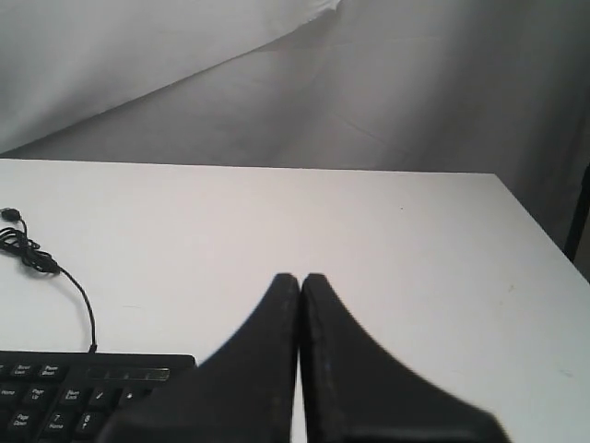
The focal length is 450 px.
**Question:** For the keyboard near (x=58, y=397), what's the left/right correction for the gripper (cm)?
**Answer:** Left by 15.6 centimeters

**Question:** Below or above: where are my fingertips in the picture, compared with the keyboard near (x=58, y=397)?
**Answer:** Above

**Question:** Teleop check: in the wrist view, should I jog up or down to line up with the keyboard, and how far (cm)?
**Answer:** Down by 15.3 centimeters

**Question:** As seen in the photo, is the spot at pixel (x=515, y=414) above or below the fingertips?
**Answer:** Below

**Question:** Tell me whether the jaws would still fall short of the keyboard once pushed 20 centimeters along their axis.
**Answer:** No

